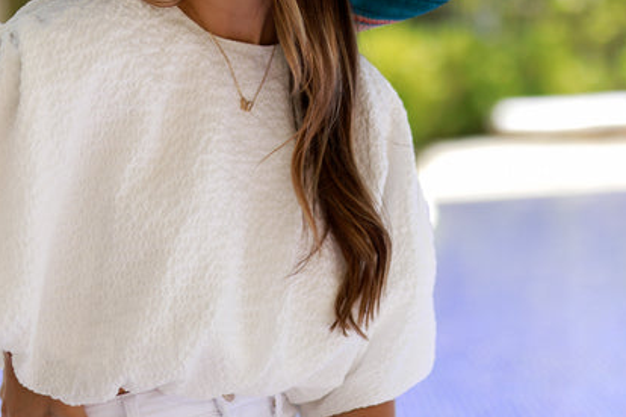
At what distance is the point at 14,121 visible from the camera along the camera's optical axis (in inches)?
55.9

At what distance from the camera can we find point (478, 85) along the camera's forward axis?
56.0 feet

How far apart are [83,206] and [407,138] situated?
46cm

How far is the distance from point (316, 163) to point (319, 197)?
41mm

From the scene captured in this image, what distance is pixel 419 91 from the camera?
1516cm

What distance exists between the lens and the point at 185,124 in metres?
1.53

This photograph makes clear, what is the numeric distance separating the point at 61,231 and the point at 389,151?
0.45 m

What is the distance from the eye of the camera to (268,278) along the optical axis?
1577 millimetres

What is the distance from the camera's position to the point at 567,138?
15536 millimetres

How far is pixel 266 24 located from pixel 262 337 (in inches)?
15.5

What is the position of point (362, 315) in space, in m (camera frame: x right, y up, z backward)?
(0.06, -0.13, -1.61)

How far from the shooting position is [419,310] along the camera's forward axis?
166 cm

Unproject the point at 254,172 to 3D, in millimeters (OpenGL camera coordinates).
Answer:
(-70, 43, -1572)

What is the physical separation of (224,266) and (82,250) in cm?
17

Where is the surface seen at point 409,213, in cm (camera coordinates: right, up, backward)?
(12, -1, -167)

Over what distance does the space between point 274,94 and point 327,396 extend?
15.4 inches

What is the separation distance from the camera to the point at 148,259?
4.93 ft

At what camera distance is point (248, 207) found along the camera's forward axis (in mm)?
1568
